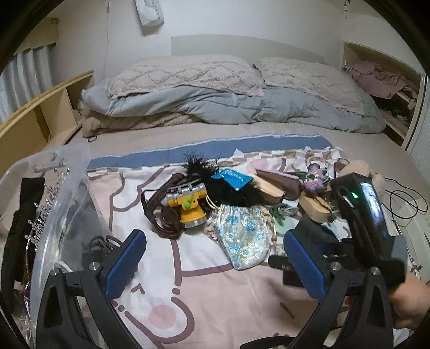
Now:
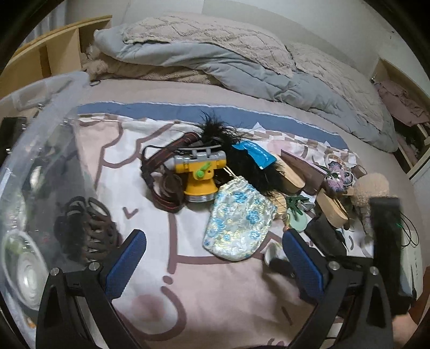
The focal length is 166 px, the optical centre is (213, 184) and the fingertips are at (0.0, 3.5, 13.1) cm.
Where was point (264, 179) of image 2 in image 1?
[242, 198]
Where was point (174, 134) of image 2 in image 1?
[165, 176]
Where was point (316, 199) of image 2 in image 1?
[299, 202]
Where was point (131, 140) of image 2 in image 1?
[132, 187]
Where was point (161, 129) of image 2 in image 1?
[155, 174]
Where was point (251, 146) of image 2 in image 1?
[228, 173]
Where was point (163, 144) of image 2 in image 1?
[159, 186]
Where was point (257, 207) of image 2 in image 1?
[248, 217]
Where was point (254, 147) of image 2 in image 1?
[229, 173]
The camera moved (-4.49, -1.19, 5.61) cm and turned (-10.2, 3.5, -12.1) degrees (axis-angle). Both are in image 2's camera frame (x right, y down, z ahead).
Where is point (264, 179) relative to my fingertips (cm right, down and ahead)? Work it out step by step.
Same point in image 1: (242, 198)
Lens distortion: small
With the camera's turn undone = (242, 198) rotated by (10.2, -3.5, 12.1) degrees = (231, 173)
Disparity in x = 231 - 264 = -33 px
Pixels from centre = 231 - 213 = 18 px
Depth = (focal length × move right - pixels from centre × move ahead) / disparity = (166 × (-4.49) - 18 × 5.61) / (-33) = (-745.34 - 100.98) / (-33) = -846.32 / (-33) = 25.6 cm
Right of the camera ≈ 8.2 cm
Down from the camera ≈ -0.7 cm
Offset = (right, down, depth) - fingertips = (8.2, -0.7, 25.6) - (0.0, 3.5, 13.1) = (8.2, -4.2, 12.5) cm
Would closing now pinch that exact spot? no
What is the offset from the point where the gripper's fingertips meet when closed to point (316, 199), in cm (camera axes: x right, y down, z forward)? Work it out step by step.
Same point in image 1: (299, 202)
Lens distortion: too large to triangulate
Estimated depth ≈ 27.8 cm
Right of the camera ≈ 20.3 cm
Down from the camera ≈ 2.9 cm
Offset = (right, down, depth) - fingertips = (20.3, 2.9, 27.8) - (0.0, 3.5, 13.1) = (20.3, -0.6, 14.7) cm
Would closing now pinch that exact spot? no
